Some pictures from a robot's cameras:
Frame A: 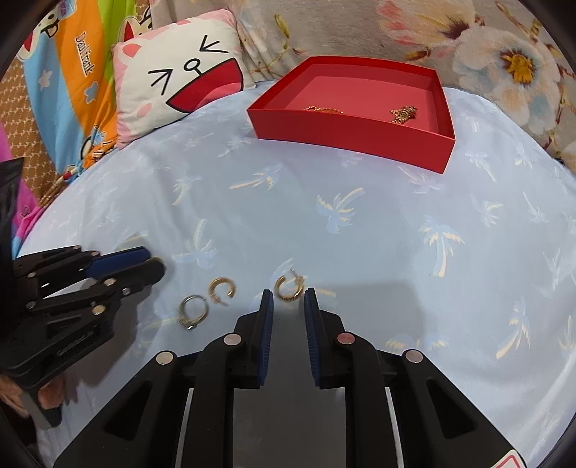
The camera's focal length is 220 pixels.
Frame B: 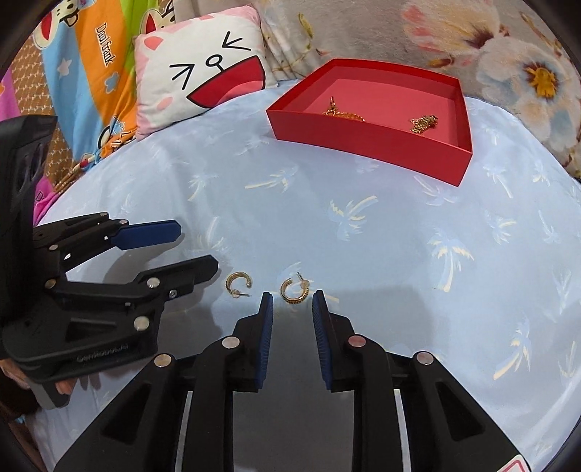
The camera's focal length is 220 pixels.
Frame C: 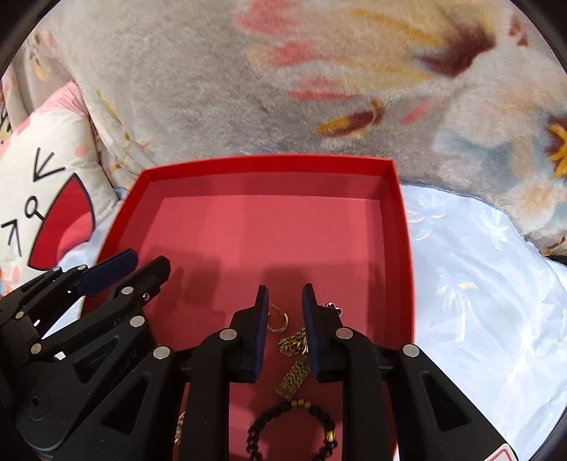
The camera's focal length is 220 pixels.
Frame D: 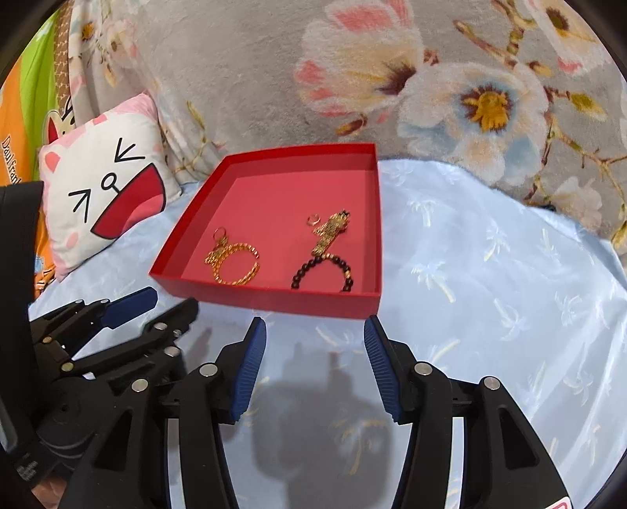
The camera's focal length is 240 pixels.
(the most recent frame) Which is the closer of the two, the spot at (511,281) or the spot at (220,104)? The spot at (511,281)
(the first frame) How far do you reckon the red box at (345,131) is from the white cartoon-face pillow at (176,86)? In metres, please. 0.409 m
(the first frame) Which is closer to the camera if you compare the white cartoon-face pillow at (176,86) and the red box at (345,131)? The red box
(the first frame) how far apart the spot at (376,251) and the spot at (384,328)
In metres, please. 0.055 m
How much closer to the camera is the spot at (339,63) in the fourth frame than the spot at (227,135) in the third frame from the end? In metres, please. 0.085 m
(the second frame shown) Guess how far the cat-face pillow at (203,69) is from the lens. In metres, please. 0.358 m
